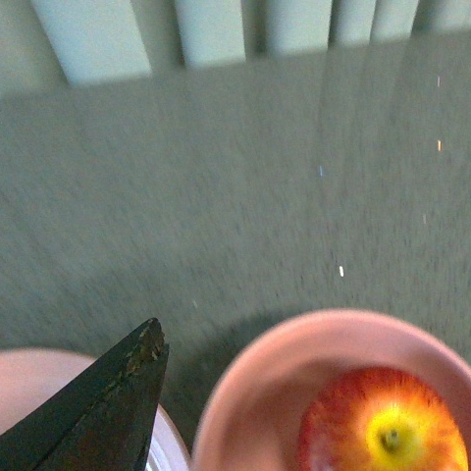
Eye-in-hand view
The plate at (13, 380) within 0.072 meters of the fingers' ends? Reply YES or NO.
NO
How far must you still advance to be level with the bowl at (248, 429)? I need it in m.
Around 0.044 meters forward.
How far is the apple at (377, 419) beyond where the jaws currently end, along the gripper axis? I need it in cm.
About 2.1 centimeters along the axis.
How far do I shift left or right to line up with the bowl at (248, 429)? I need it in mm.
27 millimeters to the left or so.
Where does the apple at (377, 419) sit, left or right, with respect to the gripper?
Confirmed: right.
